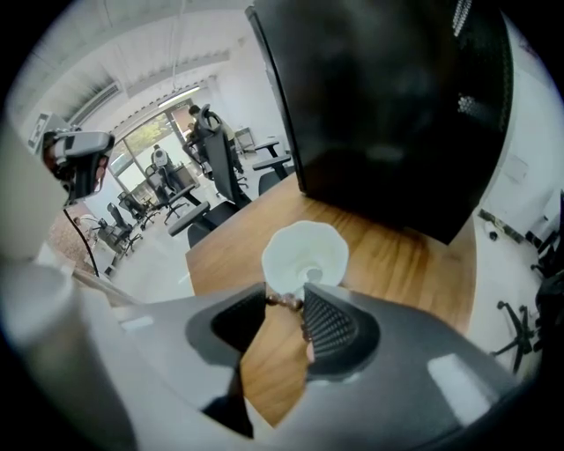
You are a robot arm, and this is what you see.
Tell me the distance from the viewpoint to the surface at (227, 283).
244 millimetres
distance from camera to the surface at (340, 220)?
282 millimetres
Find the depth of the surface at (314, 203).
348 millimetres
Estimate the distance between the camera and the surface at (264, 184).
1133 millimetres
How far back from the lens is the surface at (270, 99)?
2031 millimetres
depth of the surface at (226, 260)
288 millimetres
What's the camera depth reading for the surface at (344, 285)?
187 millimetres
